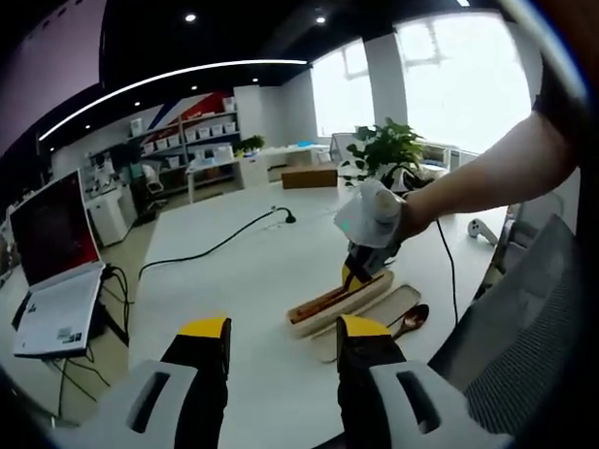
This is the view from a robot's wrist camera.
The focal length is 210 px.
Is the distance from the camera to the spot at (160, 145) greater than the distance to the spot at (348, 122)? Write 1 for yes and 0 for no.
1
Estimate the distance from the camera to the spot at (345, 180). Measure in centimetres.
Approx. 106.7 cm.
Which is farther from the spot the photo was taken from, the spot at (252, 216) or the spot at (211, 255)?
The spot at (252, 216).
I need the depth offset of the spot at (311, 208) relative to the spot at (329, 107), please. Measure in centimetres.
Approx. -332.3 cm.
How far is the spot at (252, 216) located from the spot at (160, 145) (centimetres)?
Approx. 564.9 cm.
